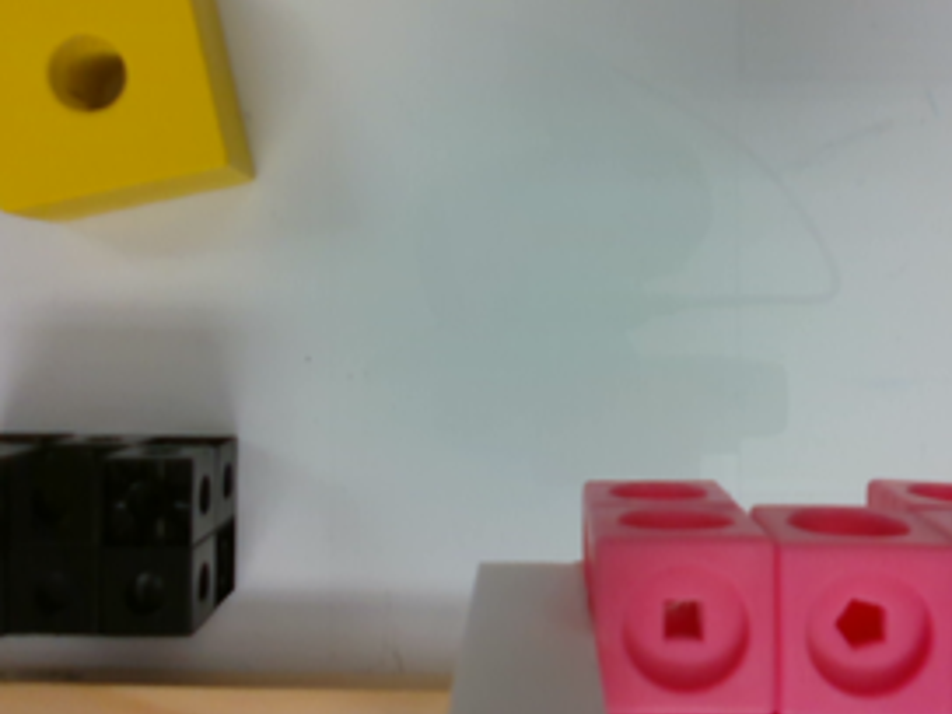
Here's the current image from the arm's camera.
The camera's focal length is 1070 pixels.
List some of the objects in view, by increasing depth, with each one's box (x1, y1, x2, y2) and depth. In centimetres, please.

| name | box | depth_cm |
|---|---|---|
| black interlocking cube block | [7, 546, 98, 634] | 22.6 |
| black interlocking cube block | [10, 441, 102, 546] | 22.7 |
| black interlocking cube block | [102, 441, 217, 550] | 22.9 |
| black interlocking cube block | [98, 536, 217, 637] | 23.0 |
| black interlocking cube block | [0, 441, 38, 553] | 23.0 |
| black interlocking cube block | [147, 434, 238, 525] | 25.3 |
| black interlocking cube block | [214, 522, 238, 606] | 25.7 |

